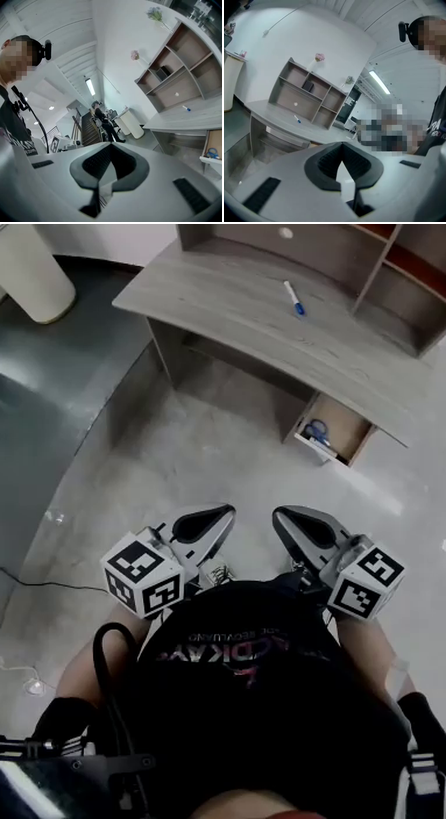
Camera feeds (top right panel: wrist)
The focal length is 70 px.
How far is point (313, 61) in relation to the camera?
627 mm

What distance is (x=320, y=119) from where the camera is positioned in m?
0.879

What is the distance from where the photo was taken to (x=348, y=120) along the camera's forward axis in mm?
3148

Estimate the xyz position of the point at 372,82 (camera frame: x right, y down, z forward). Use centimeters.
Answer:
(137.6, -107.6, 205.4)

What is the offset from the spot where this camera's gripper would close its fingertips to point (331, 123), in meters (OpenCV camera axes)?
(-0.075, 0.119, 0.777)

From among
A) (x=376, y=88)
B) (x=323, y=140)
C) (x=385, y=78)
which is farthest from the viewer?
(x=376, y=88)

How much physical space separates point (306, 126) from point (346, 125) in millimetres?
2745

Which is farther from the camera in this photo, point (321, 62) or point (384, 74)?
point (384, 74)

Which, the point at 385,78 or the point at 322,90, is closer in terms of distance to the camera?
the point at 322,90

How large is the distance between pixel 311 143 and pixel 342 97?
2.202 ft

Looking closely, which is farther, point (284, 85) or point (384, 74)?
point (384, 74)

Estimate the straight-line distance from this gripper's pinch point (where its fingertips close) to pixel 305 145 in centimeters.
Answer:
51.7

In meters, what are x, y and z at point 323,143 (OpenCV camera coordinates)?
(-0.106, 0.290, 0.550)

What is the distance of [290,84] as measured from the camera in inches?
25.36

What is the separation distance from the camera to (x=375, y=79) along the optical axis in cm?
148.8

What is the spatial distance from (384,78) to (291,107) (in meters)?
2.548

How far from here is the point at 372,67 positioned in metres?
1.551

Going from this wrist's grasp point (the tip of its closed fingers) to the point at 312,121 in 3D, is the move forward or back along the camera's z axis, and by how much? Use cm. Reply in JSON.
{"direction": "forward", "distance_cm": 65.3}

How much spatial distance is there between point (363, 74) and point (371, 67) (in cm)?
47.0

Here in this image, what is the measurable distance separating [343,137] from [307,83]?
2184mm

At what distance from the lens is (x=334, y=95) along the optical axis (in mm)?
851

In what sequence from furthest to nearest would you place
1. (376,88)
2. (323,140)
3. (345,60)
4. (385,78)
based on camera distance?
1. (376,88)
2. (385,78)
3. (345,60)
4. (323,140)

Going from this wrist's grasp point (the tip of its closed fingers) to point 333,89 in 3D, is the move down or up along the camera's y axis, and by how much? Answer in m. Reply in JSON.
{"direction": "up", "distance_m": 0.323}

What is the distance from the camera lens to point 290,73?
0.636 m

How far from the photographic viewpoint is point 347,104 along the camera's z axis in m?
3.066

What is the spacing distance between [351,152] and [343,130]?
3049 mm

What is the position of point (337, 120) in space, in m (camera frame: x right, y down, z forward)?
(0.135, 0.478, 3.149)
